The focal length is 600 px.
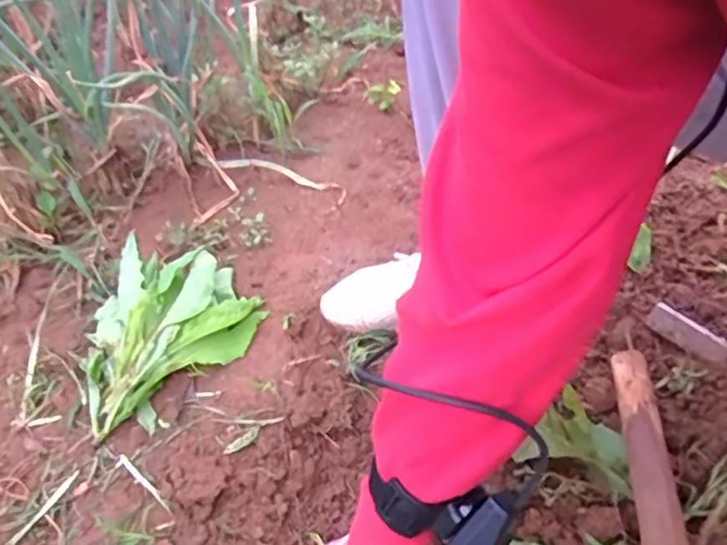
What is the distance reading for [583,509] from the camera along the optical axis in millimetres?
528

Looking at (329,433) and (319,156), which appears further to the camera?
(319,156)

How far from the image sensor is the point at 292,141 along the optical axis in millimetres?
963

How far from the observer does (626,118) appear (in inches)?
8.96

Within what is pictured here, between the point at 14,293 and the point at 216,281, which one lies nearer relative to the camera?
the point at 216,281

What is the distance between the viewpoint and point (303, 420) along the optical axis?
0.61 m

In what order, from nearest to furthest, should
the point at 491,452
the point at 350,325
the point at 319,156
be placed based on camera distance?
the point at 491,452
the point at 350,325
the point at 319,156

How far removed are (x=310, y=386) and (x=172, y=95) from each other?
0.45 m

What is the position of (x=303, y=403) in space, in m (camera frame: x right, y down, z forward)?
(-0.061, 0.135, 0.614)

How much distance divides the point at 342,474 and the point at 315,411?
68mm

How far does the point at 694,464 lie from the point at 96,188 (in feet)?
2.88

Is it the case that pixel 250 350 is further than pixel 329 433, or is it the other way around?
pixel 250 350

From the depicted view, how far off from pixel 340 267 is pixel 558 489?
14.14 inches

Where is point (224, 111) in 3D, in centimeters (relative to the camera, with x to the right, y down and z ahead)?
(-22.3, -25.9, 95.7)

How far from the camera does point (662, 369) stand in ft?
2.07

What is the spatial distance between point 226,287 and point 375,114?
44.9 centimetres

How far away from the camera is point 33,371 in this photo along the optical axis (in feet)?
2.12

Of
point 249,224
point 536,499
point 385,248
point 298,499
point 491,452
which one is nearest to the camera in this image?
point 491,452

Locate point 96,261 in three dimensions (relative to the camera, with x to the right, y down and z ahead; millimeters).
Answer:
(-365, -16, 812)

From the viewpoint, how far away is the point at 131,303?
2.268 ft

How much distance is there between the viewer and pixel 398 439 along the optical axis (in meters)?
0.37

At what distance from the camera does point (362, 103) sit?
1042 millimetres

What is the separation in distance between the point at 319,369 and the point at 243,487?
0.506ft
